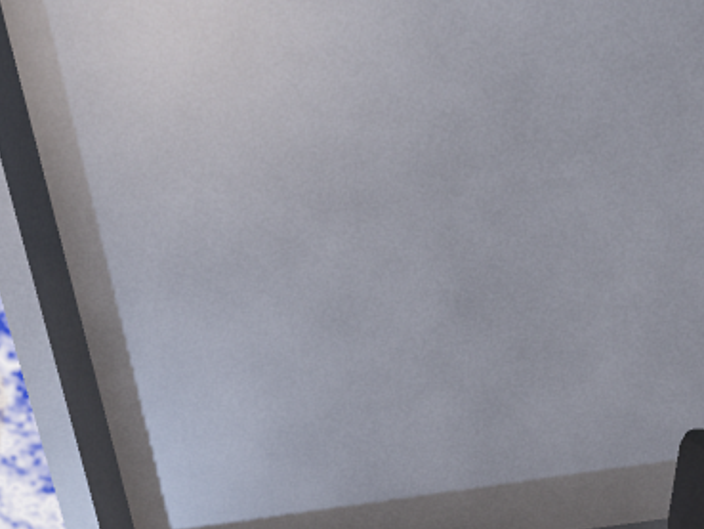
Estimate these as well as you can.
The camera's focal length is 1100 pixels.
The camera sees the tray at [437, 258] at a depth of 0.247 metres.
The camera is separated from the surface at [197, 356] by 0.253 metres.
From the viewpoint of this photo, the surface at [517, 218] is 0.244 metres away.
